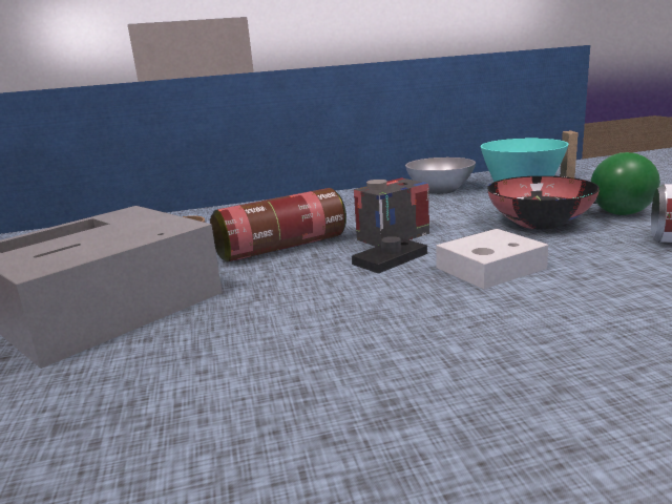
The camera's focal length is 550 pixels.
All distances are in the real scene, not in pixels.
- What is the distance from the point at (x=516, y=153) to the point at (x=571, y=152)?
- Roughly 12.2 centimetres.
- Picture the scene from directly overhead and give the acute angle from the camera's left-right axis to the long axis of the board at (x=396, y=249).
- Roughly 40°.
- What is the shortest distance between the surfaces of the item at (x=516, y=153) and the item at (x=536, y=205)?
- Roughly 6.1 centimetres.
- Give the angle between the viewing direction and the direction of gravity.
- Roughly 71°.
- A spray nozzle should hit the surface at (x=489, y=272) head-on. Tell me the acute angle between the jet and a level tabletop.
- Roughly 0°.
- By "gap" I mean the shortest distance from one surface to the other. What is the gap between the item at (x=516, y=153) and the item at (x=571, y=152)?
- Roughly 1.6 centimetres.
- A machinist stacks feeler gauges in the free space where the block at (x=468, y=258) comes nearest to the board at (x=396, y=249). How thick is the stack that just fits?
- Roughly 3.0 centimetres.
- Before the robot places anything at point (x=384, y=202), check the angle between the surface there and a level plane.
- Roughly 90°.
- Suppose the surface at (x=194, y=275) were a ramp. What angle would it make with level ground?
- Roughly 90°.
